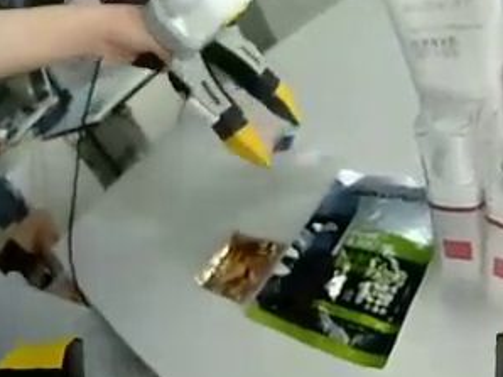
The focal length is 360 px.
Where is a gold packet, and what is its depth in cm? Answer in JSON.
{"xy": [243, 262], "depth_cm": 30.1}
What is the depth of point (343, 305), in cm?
22.7
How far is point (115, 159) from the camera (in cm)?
186.7
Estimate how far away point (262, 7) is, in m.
2.767
